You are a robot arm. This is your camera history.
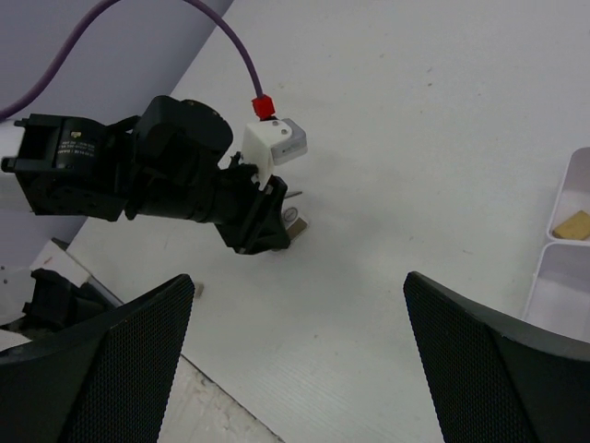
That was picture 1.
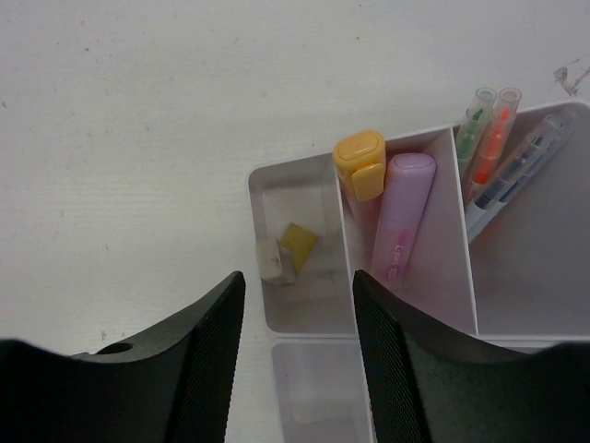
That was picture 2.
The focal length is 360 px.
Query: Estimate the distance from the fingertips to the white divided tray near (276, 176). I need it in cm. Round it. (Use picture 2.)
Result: 8
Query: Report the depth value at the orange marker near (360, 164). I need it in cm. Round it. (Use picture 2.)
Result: 16
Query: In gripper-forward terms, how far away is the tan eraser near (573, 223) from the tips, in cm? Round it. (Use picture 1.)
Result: 14
